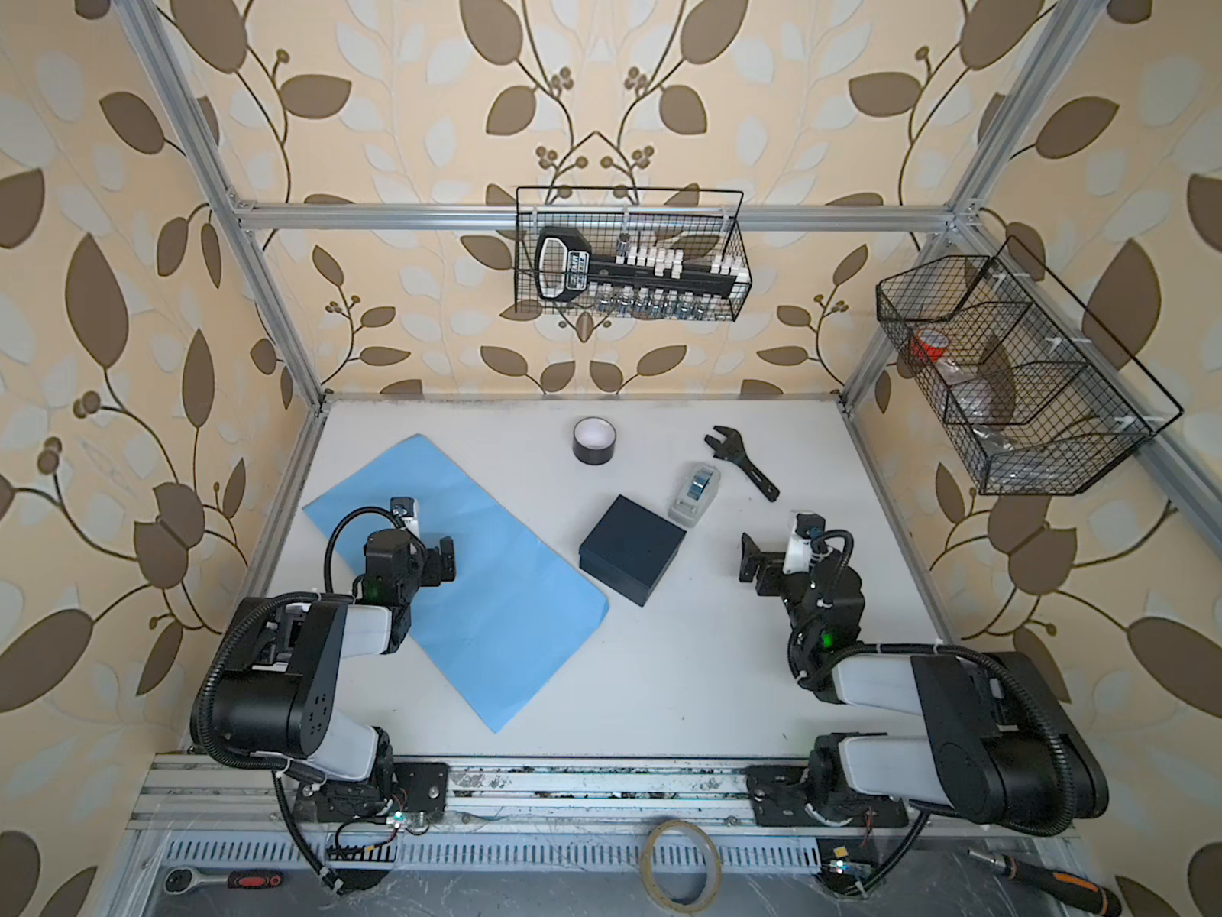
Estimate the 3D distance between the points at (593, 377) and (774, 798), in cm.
81.4
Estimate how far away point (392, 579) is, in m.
0.738
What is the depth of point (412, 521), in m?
0.863
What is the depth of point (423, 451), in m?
1.149
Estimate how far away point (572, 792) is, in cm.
76.6
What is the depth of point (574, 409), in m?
1.224
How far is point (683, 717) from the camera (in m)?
0.819
